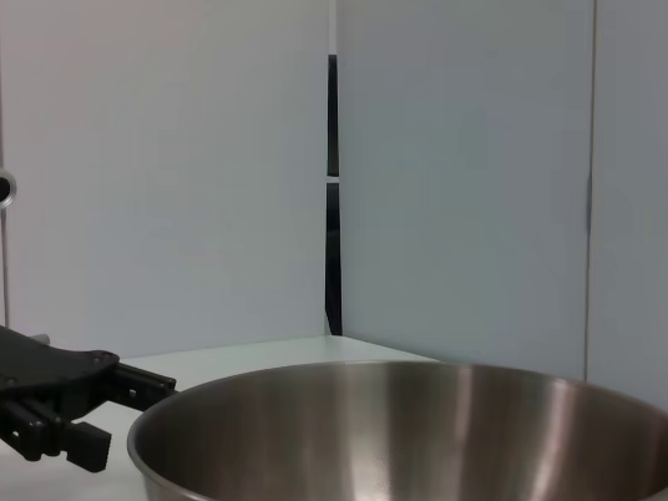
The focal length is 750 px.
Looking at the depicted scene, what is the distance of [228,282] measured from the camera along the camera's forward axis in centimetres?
97.0

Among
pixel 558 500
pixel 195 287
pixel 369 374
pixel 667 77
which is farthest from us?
pixel 195 287

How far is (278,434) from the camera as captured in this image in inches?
15.24

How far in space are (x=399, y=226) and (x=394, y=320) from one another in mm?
123

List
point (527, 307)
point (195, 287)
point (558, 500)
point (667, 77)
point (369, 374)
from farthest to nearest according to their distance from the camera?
point (195, 287), point (527, 307), point (667, 77), point (369, 374), point (558, 500)

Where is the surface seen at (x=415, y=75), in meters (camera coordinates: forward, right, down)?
(0.879, 0.094, -0.202)

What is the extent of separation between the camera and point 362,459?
1.305ft

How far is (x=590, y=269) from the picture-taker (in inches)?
28.03

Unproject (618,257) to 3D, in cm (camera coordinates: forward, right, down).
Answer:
(68.6, 25.7, 0.6)

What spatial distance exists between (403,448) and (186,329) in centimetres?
58.9

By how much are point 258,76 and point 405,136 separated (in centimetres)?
20.9

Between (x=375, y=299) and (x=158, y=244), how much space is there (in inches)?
11.24

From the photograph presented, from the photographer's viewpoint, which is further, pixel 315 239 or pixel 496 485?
pixel 315 239

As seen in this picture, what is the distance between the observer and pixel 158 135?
2.953 feet

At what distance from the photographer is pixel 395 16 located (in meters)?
0.90

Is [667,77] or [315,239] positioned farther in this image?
[315,239]

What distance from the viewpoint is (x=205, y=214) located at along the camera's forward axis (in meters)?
0.94

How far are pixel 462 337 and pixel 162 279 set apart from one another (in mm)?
367

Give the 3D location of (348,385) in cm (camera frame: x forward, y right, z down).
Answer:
(40.7, 0.8, 7.3)

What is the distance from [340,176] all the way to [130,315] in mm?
333

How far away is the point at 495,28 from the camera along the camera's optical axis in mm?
773

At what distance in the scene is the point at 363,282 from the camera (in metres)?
1.01
